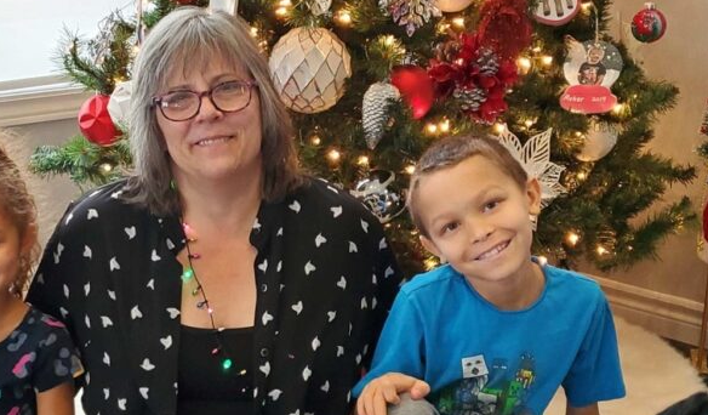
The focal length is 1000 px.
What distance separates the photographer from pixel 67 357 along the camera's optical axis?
154 centimetres

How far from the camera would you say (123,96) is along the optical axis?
2136mm

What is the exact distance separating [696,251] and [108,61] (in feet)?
5.35

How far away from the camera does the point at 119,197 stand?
62.4 inches

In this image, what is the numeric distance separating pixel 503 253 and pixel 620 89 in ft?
3.11

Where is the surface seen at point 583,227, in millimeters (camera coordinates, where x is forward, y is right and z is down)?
(2204, 498, 45)

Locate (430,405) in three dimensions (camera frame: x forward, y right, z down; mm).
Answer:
(1480, 114, 294)

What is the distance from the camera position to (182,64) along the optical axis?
147 cm

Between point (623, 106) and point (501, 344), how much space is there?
3.02 feet

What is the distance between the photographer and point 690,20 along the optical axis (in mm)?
2774

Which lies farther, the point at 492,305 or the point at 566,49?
the point at 566,49

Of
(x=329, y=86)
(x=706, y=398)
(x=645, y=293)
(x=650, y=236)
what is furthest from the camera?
(x=645, y=293)

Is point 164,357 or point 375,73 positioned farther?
point 375,73

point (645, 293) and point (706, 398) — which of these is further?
point (645, 293)

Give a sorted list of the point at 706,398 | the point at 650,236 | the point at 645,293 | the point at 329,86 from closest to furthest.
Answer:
the point at 706,398 → the point at 329,86 → the point at 650,236 → the point at 645,293

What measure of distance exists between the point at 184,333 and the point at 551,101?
3.63ft

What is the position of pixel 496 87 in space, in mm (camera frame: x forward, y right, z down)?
(2066, 288, -241)

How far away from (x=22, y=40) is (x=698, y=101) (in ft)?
6.66

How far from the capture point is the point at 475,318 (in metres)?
1.54

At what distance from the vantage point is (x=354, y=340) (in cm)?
158

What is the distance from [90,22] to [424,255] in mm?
1716

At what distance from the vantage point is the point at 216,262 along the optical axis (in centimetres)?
157

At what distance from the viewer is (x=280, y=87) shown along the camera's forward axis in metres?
1.95
